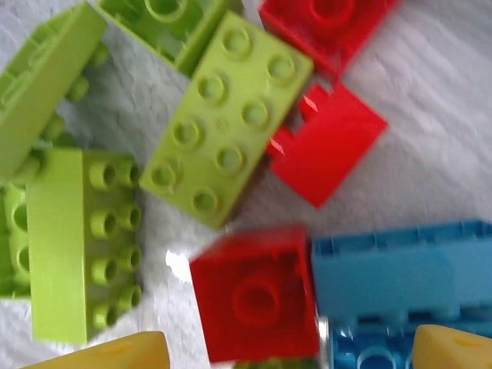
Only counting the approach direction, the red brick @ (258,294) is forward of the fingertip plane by 11 millimeters.
